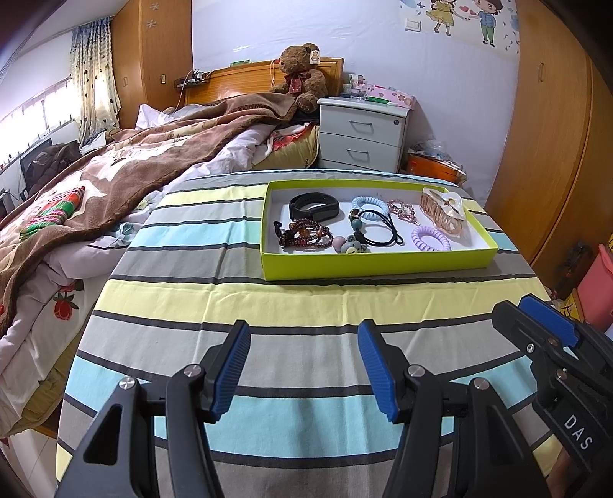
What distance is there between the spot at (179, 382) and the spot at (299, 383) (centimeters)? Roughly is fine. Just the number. 10
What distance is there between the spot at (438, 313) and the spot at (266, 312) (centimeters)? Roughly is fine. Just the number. 16
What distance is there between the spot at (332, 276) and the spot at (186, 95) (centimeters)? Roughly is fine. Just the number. 232
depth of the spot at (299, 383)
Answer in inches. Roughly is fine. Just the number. 6
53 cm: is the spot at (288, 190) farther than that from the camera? no
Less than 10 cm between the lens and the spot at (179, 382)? yes
